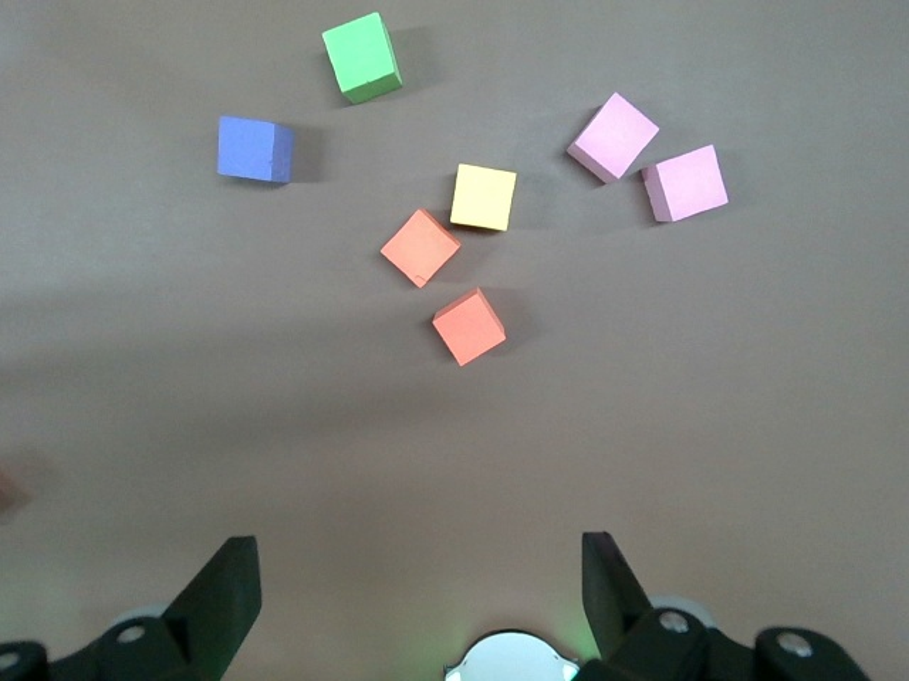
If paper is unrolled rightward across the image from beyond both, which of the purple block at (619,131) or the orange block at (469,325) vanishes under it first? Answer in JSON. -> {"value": "the orange block"}
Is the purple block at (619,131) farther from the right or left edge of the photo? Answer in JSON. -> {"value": "left"}
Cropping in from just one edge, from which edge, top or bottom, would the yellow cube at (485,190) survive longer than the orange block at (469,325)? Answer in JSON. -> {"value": "bottom"}
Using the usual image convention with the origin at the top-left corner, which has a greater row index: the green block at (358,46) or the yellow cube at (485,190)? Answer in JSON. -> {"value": "the yellow cube"}
